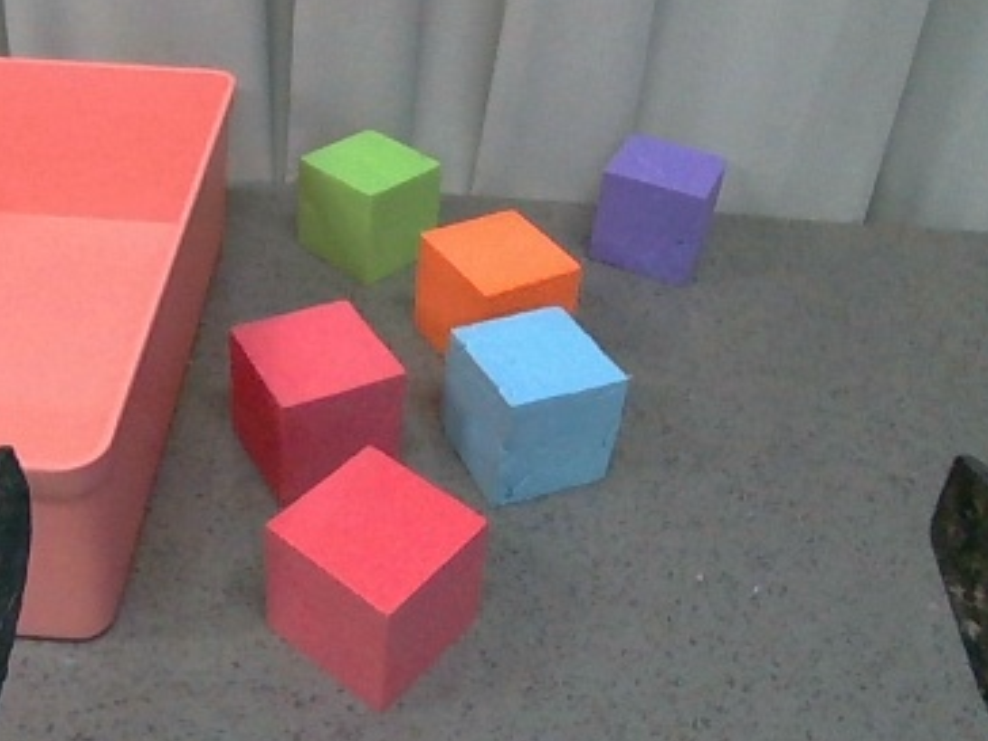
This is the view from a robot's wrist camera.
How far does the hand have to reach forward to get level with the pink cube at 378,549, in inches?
8.3in
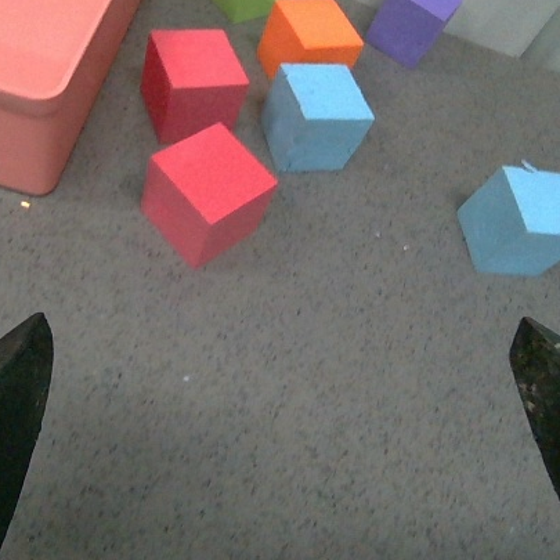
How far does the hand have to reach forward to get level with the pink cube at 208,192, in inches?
8.8in
